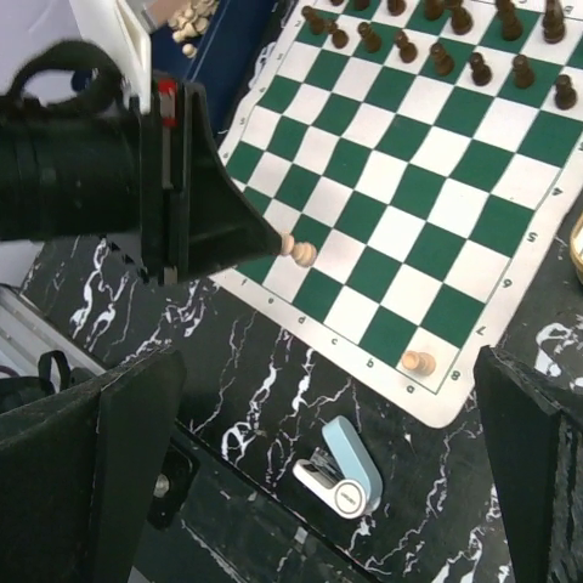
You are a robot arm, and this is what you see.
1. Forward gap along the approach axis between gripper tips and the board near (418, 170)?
10.4 in
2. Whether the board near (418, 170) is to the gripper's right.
Yes
